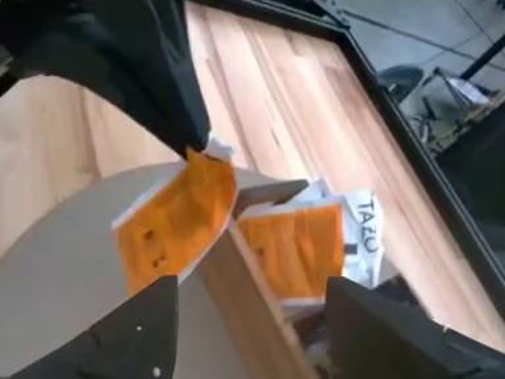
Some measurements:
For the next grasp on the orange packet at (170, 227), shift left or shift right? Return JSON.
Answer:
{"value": "left"}
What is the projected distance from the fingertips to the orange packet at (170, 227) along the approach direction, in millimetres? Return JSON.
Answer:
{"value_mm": 66}
